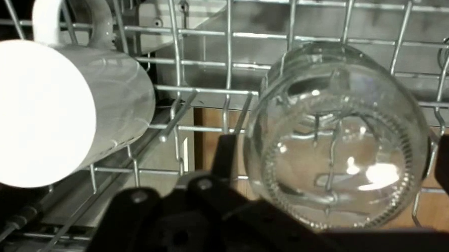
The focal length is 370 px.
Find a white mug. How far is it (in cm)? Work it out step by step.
Pixel: (22, 112)
Edges: (12, 40), (86, 167)
Size in pixels = √((86 − 12)² + (167 − 40)²) = 147 px
Physical size ≈ 7.8 cm
Depth = focal length × physical size ÷ size in pixels = 370 × 7.8 ÷ 147 = 19.6 cm
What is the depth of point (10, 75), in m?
0.20
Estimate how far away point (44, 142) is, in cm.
20.3
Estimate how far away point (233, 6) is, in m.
0.29
